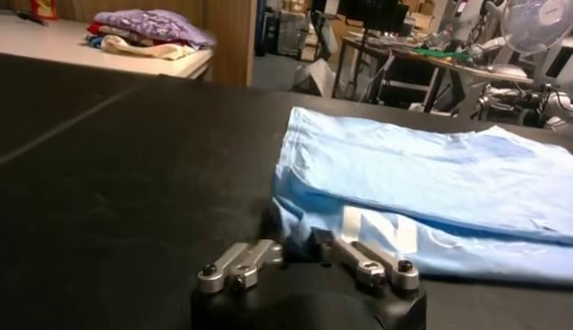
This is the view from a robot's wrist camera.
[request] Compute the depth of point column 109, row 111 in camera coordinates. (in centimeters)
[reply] 39.1
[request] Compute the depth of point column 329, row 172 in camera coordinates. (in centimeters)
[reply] 31.6
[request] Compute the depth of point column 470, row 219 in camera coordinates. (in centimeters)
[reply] 27.0
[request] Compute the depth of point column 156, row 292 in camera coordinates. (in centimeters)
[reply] 17.2
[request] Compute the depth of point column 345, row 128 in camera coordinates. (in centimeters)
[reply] 44.2
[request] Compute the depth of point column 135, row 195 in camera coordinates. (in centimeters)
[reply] 24.7
